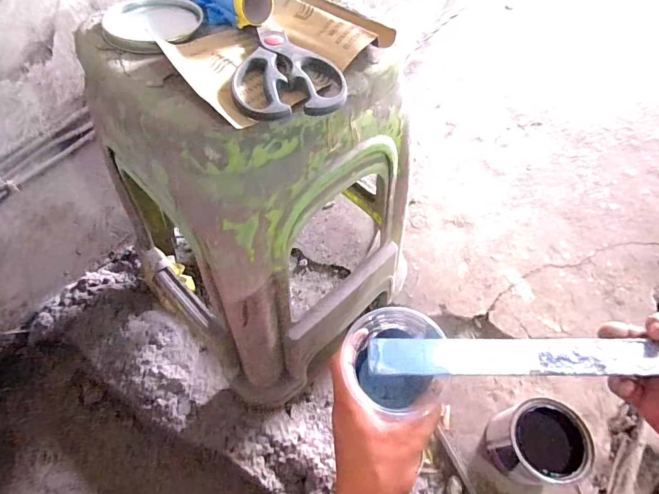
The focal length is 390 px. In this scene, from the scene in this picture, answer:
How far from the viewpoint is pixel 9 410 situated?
73.8 centimetres

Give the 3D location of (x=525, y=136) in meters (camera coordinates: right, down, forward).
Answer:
(0.500, -0.283, 0.992)

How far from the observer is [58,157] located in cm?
63.5

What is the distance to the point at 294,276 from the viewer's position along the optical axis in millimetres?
849

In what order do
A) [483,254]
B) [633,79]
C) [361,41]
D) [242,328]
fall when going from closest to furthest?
[361,41] → [242,328] → [483,254] → [633,79]

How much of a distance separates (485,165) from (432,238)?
0.857ft

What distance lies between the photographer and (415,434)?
310 mm

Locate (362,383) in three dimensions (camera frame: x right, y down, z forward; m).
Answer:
(0.031, 0.128, 0.374)

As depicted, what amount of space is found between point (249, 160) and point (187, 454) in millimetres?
561

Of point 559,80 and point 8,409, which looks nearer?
point 8,409

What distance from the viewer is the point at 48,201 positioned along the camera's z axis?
66.4 centimetres

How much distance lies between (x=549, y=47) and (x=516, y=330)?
948 mm

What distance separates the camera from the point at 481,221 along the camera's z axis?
2.871 feet

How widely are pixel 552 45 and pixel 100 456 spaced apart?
1.550 m

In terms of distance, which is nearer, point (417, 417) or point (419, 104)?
point (417, 417)

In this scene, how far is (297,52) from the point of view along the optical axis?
0.342 metres

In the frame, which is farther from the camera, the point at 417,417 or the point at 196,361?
the point at 196,361

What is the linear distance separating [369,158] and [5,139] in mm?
546

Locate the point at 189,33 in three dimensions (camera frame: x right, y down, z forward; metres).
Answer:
(-0.140, -0.213, 0.383)

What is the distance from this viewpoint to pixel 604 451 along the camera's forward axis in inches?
26.21

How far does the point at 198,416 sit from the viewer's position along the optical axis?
65.1 cm

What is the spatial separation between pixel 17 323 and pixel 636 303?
1.168 meters

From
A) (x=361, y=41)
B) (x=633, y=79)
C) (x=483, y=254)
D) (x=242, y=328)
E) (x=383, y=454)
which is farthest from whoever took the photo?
(x=633, y=79)
